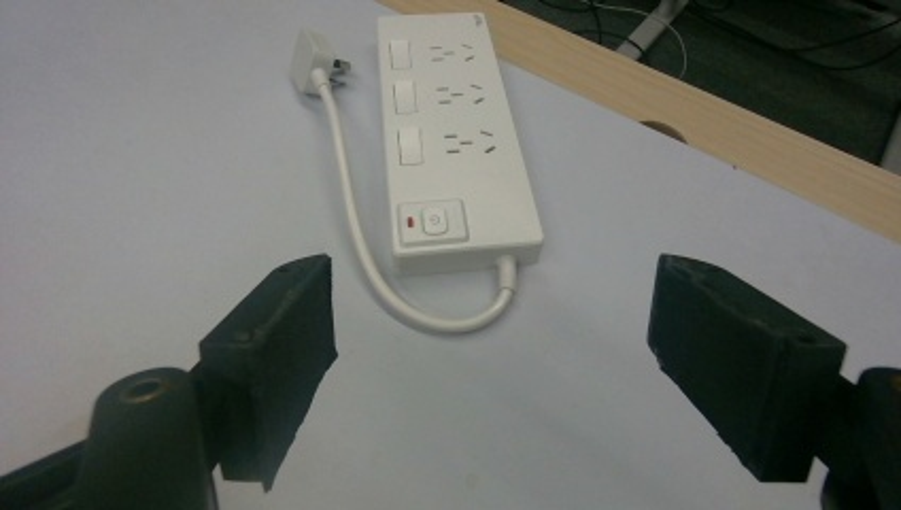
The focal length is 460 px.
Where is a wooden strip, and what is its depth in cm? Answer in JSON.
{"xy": [834, 179], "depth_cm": 34.8}
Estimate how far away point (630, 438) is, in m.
0.230
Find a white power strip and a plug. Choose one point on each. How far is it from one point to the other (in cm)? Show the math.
White power strip: pixel (464, 215), depth ~ 26.2 cm
Plug: pixel (313, 54), depth ~ 31.1 cm
Gap across the image ~ 15.1 cm
Depth gap = 31.1 - 26.2 = 4.9 cm
Straight-line distance = sqrt(gap across the image**2 + depth gap**2) = sqrt(15.1**2 + 4.9**2) = 15.9 cm
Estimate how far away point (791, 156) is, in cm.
35.9
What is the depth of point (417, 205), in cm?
26.4
